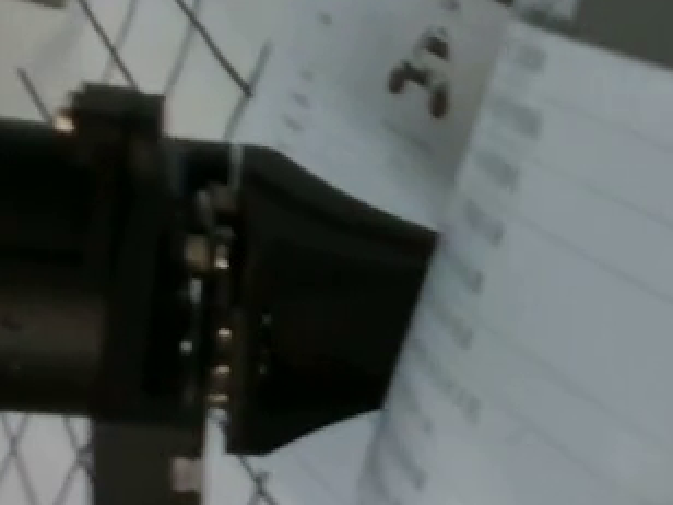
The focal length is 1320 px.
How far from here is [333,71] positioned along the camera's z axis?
1.245ft

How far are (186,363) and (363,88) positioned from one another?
0.433ft

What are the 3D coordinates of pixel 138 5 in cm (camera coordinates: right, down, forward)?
(-7.4, -9.2, 50.4)

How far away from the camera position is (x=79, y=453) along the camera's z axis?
487mm

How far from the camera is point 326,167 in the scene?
1.225 ft

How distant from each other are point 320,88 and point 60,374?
163 millimetres

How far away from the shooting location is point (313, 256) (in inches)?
9.73

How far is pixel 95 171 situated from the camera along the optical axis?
242mm

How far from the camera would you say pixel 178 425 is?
258 mm

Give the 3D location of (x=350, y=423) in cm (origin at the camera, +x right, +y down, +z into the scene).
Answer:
(0.4, 4.5, 35.1)

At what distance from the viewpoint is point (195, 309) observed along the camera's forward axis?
25.2 centimetres

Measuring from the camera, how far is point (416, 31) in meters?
0.345

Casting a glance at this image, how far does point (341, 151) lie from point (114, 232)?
135 mm

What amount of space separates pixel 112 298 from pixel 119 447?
3.5cm

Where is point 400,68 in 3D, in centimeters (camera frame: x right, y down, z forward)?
(1.7, -4.8, 34.8)

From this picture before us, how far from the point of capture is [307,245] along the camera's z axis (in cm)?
24.7
